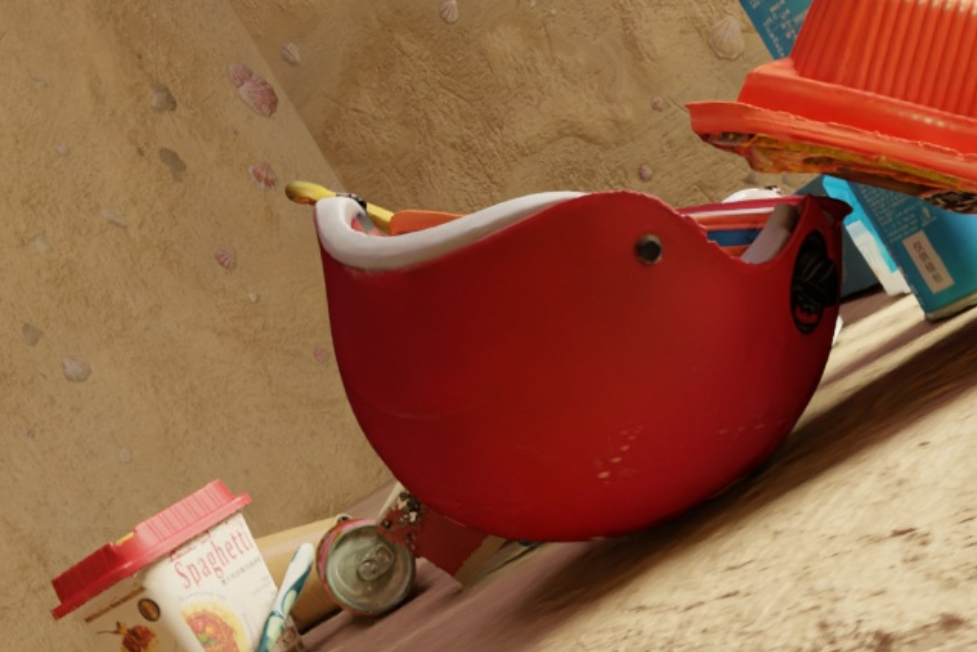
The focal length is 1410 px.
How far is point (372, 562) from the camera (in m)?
0.88
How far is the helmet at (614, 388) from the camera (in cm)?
58.8
